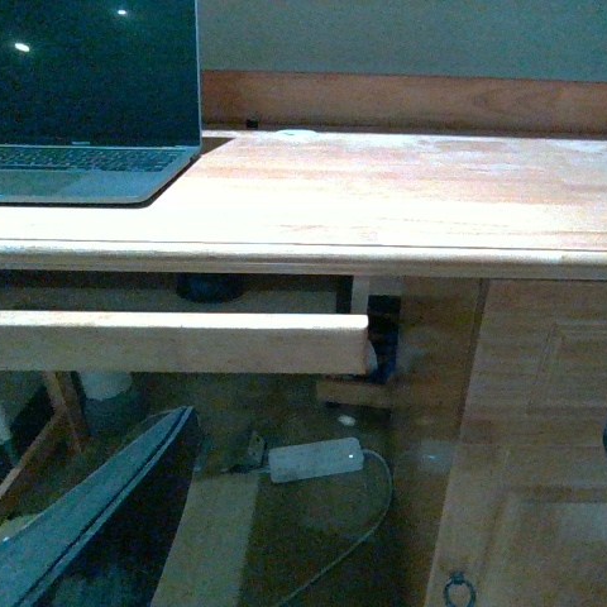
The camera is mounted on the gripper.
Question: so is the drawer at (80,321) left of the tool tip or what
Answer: yes

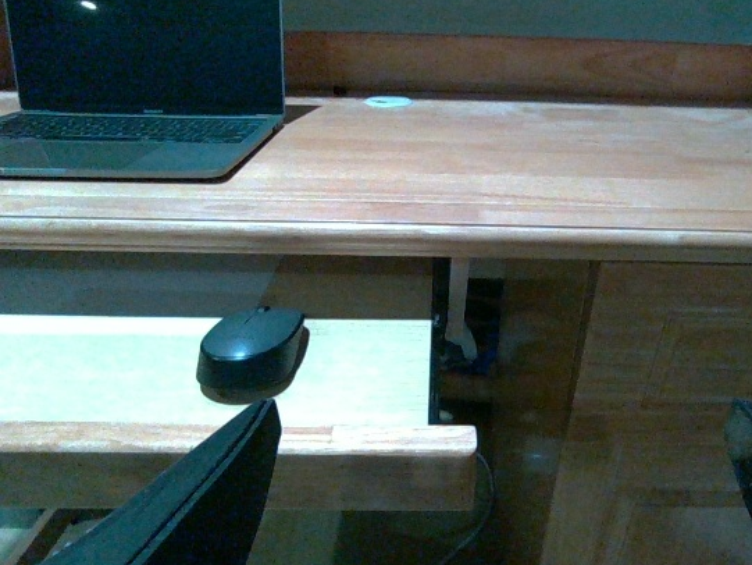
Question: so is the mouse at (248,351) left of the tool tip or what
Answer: yes

